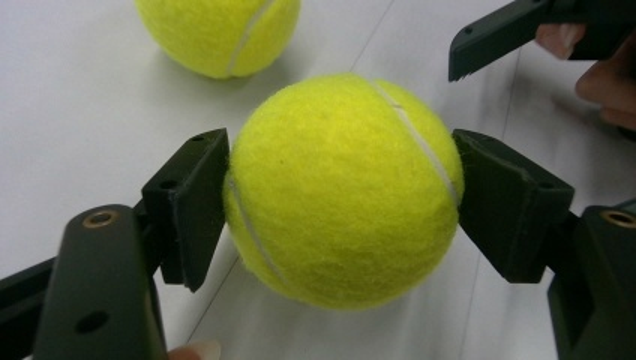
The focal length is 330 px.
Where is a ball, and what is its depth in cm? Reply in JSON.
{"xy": [341, 189], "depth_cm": 7.3}
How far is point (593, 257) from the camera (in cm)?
6.1
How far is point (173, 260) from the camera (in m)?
0.078
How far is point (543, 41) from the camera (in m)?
0.152
